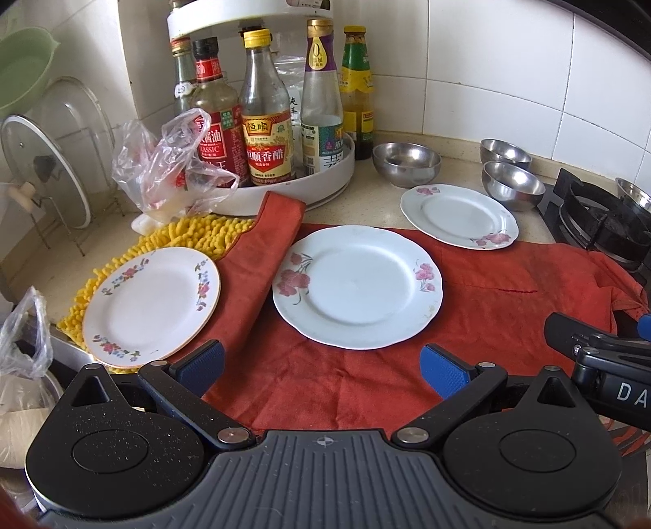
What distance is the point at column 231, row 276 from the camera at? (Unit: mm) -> I'd say 316 millimetres.
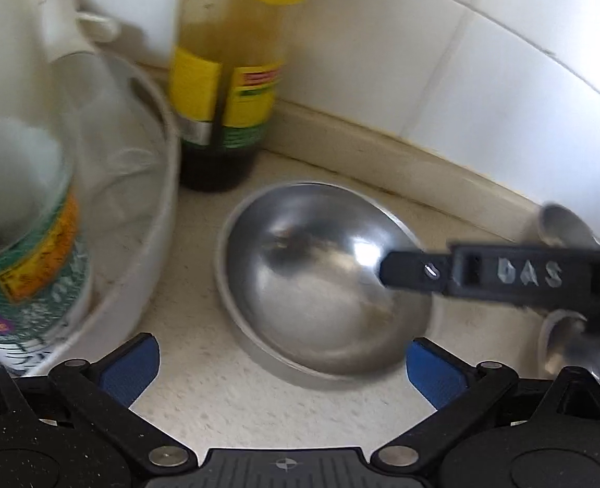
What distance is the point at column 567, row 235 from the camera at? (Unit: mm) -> I'd say 299 millimetres.
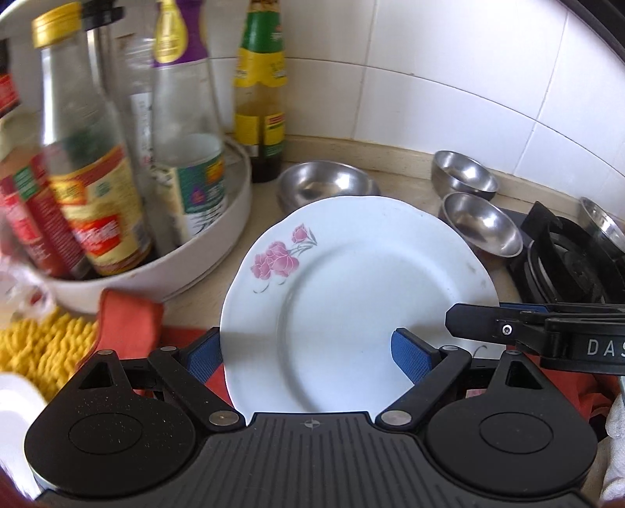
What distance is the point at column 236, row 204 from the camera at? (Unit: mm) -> I'd say 268 millimetres.
